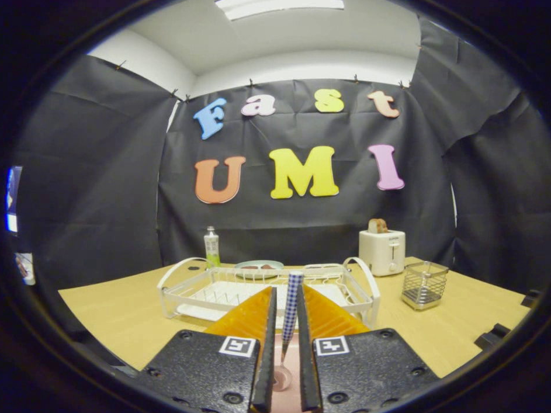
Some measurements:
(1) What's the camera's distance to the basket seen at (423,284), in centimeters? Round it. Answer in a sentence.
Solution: Measured from the camera, the basket seen at (423,284) is 25 centimeters away.
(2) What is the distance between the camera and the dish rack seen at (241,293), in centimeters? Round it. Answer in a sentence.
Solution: Seen from the camera, the dish rack seen at (241,293) lies at a depth of 43 centimeters.
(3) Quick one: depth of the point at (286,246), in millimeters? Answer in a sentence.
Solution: In this image, the depth of the point at (286,246) is roughly 899 millimeters.
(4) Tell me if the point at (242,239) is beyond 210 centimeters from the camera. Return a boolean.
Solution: false
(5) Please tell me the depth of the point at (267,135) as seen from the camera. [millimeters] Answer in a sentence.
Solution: Relative to the camera, the point at (267,135) sits at a depth of 1021 millimeters.
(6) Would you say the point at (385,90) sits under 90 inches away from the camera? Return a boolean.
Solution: true
